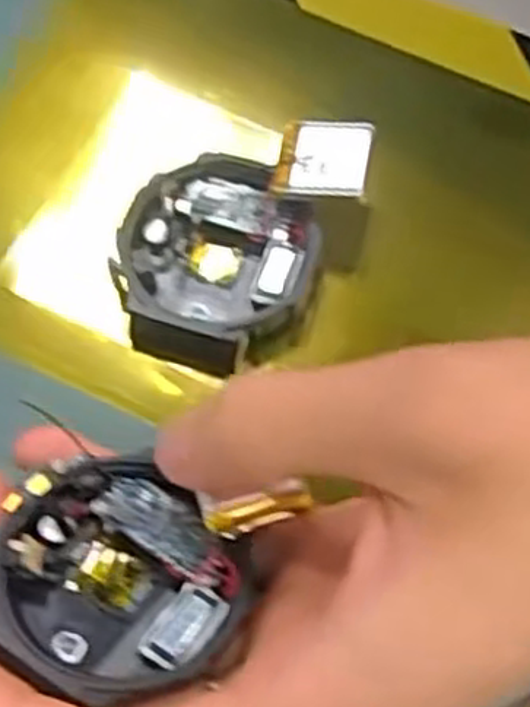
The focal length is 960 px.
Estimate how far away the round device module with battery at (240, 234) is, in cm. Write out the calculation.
Edge pixels: (114, 243), (363, 243)
Real size ≈ 6.0 cm
Size in pixels = 363 - 114 = 249 px
Distance from the camera = focal length · real size / size in pixels = 960 · 6.0 / 249 = 23.1 cm
